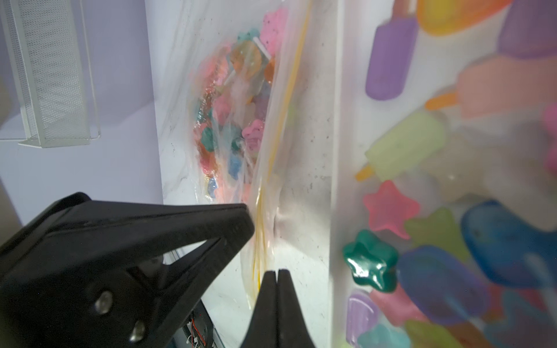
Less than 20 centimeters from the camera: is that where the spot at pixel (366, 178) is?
yes
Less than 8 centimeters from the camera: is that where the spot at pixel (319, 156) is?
no
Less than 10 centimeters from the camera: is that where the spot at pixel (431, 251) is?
yes
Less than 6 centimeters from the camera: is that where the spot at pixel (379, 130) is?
no
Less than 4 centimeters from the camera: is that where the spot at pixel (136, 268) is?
no
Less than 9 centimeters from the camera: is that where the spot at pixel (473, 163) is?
yes
